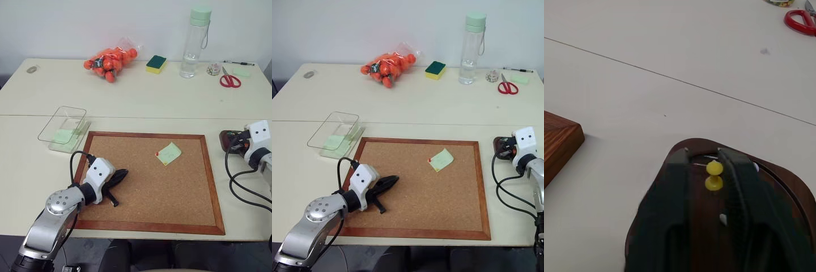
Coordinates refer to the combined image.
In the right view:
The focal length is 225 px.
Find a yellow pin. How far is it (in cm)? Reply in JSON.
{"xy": [714, 174], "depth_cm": 9.5}
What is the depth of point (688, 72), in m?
0.217
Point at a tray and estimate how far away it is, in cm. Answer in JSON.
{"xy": [796, 195], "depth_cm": 13.5}
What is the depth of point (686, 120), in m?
0.175
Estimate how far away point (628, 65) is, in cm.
20.9
